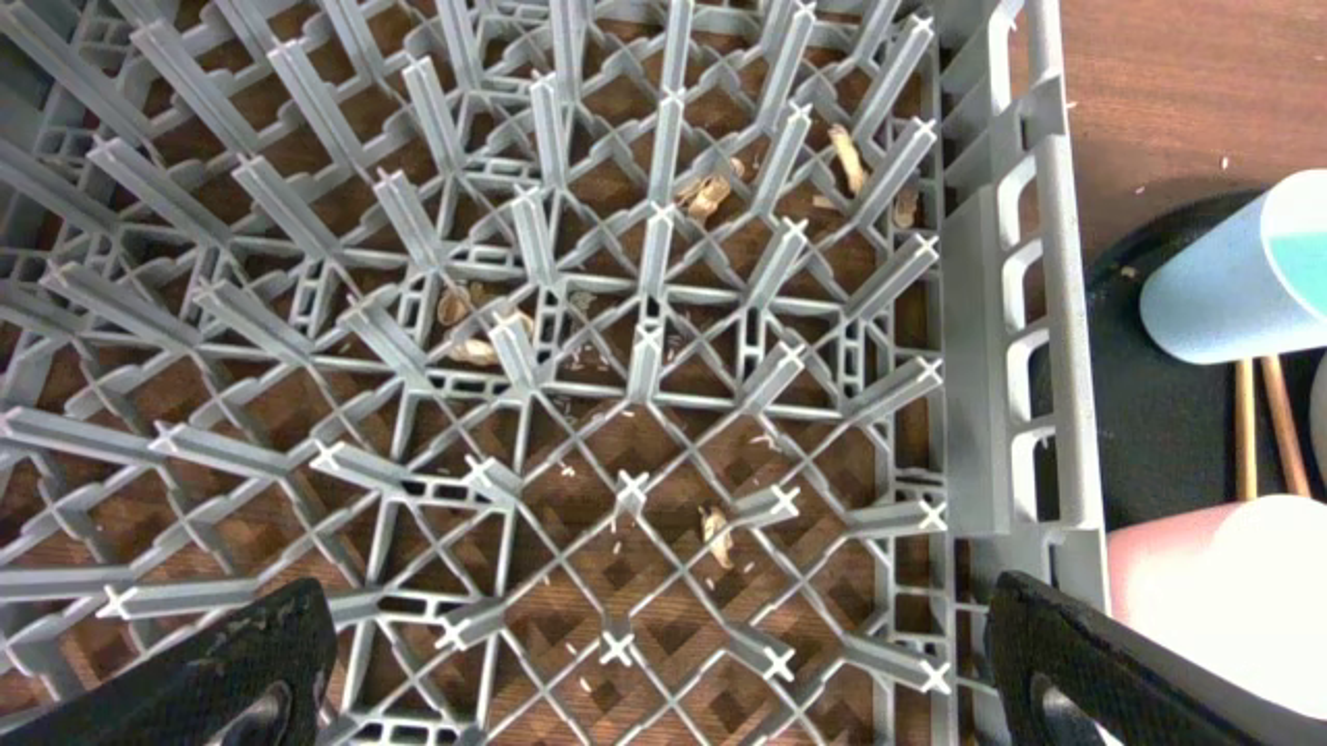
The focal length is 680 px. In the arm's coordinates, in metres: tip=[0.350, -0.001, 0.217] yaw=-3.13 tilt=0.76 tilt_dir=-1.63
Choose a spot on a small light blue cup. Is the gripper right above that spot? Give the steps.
Small light blue cup: at (1236, 291)
Where the gripper would land: (628, 590)
Error right in the image: about 0.271 m
Error up in the image: about 0.132 m
Image right, in the arm's axes = (cos(yaw), sin(yaw)) = (cos(-3.13), sin(-3.13)) = (-1.000, -0.012)
Image up, in the arm's axes = (-sin(yaw), cos(yaw)) = (0.012, -1.000)
Move = error right * image right + error up * image up = 0.271 * (-1.000, -0.012) + 0.132 * (0.012, -1.000) = (-0.269, -0.135) m
Target = tip + move = (0.350, -0.001) + (-0.269, -0.135) = (0.081, -0.136) m
Distance to move = sqrt((-0.269)^2 + (-0.135)^2) = 0.301 m
Lined up (within 0.02 m)? 0.301 >= 0.02, so no
